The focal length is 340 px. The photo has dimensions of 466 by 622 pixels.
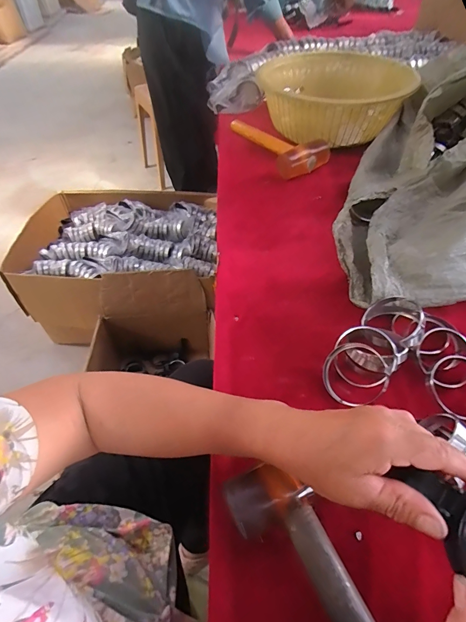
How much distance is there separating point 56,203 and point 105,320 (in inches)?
24.12

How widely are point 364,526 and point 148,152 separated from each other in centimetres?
249.6

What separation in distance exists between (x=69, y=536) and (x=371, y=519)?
1.063ft

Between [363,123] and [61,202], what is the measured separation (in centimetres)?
116.9

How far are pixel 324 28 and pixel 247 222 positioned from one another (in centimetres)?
196.1

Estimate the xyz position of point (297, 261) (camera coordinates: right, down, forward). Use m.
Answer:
(0.108, -0.084, 0.565)

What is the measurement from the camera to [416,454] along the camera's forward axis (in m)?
0.22

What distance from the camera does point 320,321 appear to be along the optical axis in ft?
1.58

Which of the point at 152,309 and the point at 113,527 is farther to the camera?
the point at 152,309

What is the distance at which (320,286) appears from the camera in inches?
20.68

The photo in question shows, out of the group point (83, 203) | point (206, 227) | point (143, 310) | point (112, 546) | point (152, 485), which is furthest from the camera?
point (83, 203)

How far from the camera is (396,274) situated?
477 mm

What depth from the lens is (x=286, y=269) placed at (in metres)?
0.55

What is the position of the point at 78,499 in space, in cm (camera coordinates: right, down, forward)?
(-20.0, 24.3, 43.6)

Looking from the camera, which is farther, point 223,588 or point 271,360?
point 271,360

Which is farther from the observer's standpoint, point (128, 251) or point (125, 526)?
point (128, 251)

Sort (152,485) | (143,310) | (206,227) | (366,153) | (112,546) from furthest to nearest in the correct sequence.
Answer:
1. (206,227)
2. (143,310)
3. (366,153)
4. (152,485)
5. (112,546)

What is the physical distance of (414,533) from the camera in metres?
0.30

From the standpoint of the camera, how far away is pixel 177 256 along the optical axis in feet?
3.85

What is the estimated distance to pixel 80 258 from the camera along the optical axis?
1.14m

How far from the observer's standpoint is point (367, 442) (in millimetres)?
226

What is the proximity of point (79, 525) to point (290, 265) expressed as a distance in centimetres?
46.3

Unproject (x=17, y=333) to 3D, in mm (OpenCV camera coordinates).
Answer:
(-933, 99, 1460)
